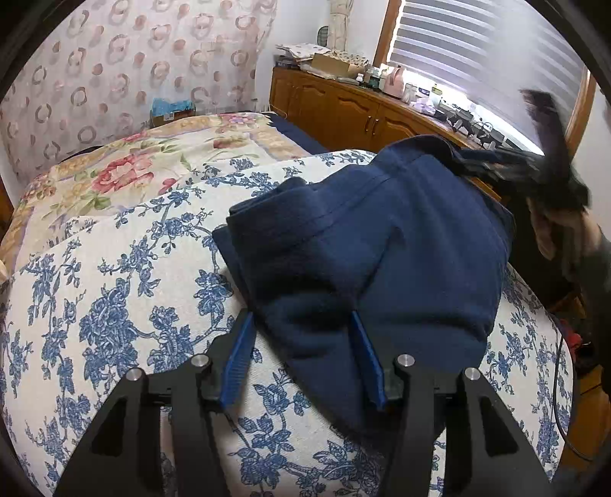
**Quick check: how far is the spot at pixel column 409, row 229 from the spot at pixel column 128, row 269?
(A) 20.1 cm
(B) 38.3 cm
(C) 73.2 cm**
(A)

**dist the spot at pixel column 484, row 282 to the spot at pixel column 311, row 433?
(A) 6.6 cm
(B) 9.7 cm
(C) 14.1 cm**
(C)

**the depth at the spot at pixel column 412, row 93?
(A) 231.8 cm
(B) 109.8 cm**
(B)

**For this image, is the spot at pixel column 290, row 84 less than 70 cm away from the camera?
(A) No
(B) Yes**
(A)

**Say which is more distant from the camera: the spot at pixel column 128, row 269 or the spot at pixel column 271, row 157.
(A) the spot at pixel column 128, row 269
(B) the spot at pixel column 271, row 157**
(B)

**What's the distance to the spot at pixel column 311, row 433 from the camera position?
(A) 3.2 cm
(B) 6.7 cm
(C) 4.6 cm
(D) 9.7 cm**
(D)

**Measure the spot at pixel column 290, row 84 to the spot at pixel column 271, row 157, straight line.
(A) 58.7 cm
(B) 123.9 cm**
(B)

